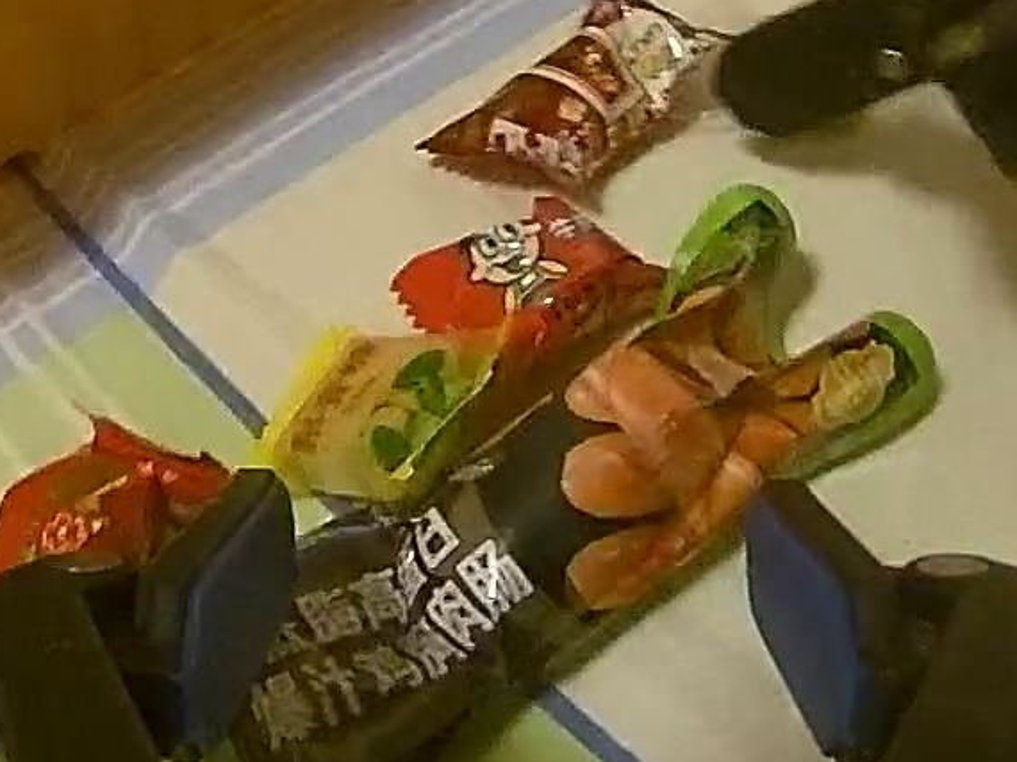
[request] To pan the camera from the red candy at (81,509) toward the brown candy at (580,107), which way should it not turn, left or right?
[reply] left
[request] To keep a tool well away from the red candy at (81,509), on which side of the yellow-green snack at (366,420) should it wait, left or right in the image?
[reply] right
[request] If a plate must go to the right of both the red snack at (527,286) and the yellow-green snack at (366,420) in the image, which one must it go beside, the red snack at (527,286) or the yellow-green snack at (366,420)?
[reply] the red snack
